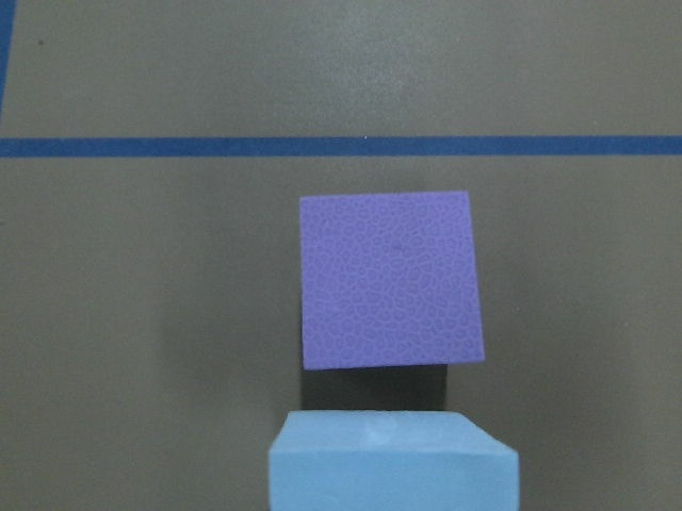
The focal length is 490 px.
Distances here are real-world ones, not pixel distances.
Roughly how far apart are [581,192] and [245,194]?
0.529 ft

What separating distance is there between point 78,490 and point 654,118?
1.051 ft

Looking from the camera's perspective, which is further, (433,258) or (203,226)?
(203,226)

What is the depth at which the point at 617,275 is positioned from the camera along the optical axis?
23.0 centimetres

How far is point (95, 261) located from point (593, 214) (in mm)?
237

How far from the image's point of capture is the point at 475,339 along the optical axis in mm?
166

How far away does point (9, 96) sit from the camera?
244 millimetres

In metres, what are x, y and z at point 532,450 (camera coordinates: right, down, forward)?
(0.084, 0.087, 0.216)

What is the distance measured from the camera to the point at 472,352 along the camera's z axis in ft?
0.541

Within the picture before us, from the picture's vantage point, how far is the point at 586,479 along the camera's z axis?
0.214 meters

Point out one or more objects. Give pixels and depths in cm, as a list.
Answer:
- blue block (392, 463): 12.8 cm
- purple block (390, 278): 16.9 cm

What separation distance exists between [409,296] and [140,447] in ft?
0.462

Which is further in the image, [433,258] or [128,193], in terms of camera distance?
[128,193]

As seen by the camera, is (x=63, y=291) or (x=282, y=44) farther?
(x=282, y=44)

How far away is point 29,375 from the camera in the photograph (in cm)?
22.1

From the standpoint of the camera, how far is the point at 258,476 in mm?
214

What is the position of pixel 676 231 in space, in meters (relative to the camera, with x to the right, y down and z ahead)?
(0.159, -0.011, 0.233)

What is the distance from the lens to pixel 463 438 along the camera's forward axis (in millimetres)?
142
